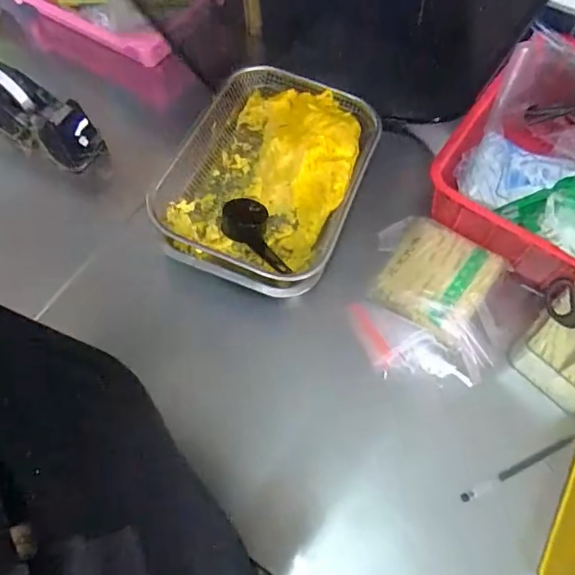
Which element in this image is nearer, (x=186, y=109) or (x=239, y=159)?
(x=239, y=159)

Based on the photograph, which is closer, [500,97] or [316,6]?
[500,97]

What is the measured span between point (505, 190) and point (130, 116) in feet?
2.53

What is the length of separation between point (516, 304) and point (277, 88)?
426 mm

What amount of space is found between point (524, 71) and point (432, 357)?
0.39 m

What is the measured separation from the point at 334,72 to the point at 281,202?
0.39m

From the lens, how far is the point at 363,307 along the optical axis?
580 mm

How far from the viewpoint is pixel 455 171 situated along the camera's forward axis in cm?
60.6

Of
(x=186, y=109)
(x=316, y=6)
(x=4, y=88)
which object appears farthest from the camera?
(x=186, y=109)

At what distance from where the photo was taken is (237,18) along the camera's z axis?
2.587ft

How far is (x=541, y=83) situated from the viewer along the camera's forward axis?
0.66 m

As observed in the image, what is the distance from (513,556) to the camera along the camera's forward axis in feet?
1.84

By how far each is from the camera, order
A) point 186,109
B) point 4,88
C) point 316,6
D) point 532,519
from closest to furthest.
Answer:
1. point 532,519
2. point 4,88
3. point 316,6
4. point 186,109

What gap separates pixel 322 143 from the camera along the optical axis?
630 mm

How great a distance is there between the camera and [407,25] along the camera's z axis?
2.649 ft

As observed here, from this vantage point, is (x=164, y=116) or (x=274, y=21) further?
(x=164, y=116)

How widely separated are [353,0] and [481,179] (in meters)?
0.36

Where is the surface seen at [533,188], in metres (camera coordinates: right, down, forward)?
(0.312, -0.126, 0.638)

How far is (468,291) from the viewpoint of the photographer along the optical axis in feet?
1.85

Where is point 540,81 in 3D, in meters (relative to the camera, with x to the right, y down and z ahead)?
(0.335, -0.274, 0.663)

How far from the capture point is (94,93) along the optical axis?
39.92 inches

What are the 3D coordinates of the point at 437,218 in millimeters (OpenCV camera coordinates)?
(181, -84, 607)

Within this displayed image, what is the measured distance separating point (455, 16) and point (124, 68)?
22.75 inches
